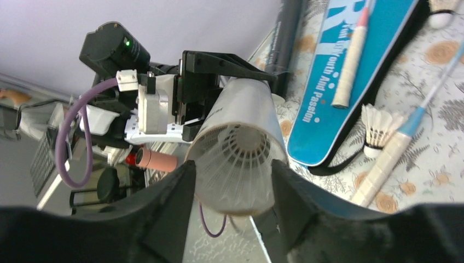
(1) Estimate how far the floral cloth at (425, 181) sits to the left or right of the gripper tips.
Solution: 28.1 centimetres to the right
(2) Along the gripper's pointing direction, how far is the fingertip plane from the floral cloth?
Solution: 8.5 centimetres
